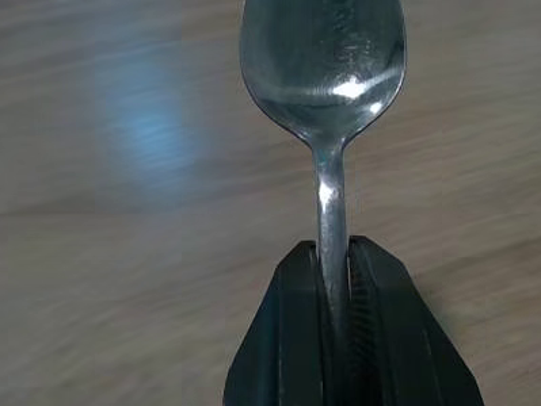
* **point column 83, row 344 ↔ the spoon at column 323, row 35 distance:** 5.1 in
* **the spoon at column 323, row 35/point column 208, row 249 farther from lens:** Point column 208, row 249
* **point column 83, row 344 depth:** 7.4 in
* **distance from point column 366, row 38 to point column 372, row 385:** 3.2 in
* **range to point column 366, row 38:** 4.9 in
* **point column 259, row 25 depth from viewpoint:** 5.2 in
